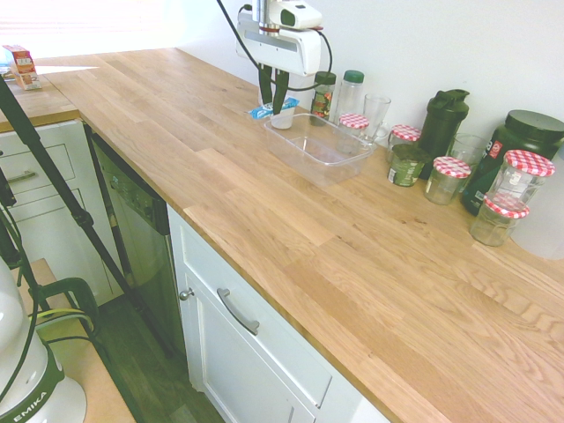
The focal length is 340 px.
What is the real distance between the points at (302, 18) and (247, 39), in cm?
14.9
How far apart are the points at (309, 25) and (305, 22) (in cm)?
1.1
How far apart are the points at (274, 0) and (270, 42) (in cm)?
7.8
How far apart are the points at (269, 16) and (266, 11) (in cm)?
0.8
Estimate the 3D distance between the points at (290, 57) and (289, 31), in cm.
4.5
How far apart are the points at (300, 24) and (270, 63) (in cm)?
11.1
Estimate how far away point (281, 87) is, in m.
0.685
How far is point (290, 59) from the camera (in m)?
0.626
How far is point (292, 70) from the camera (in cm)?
63.3
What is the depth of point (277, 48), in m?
0.635
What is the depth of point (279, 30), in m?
0.616
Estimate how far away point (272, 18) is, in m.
0.588
